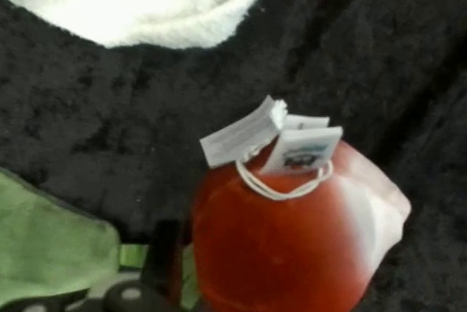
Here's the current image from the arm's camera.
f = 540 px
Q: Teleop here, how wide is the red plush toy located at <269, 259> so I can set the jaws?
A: Around 8.9 cm
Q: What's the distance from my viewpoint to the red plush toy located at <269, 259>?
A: Around 17.1 cm
